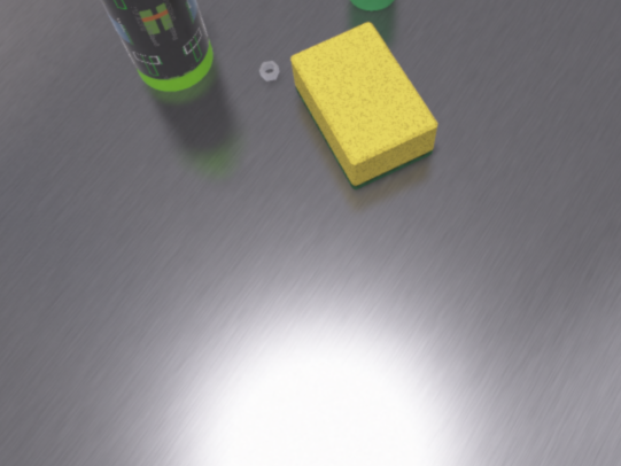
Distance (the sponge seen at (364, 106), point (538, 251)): 15 cm
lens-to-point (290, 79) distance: 51 cm
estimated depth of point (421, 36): 52 cm
